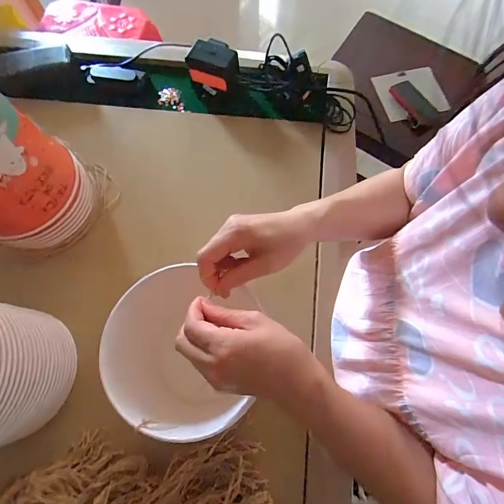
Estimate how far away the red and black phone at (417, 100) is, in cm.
100.1
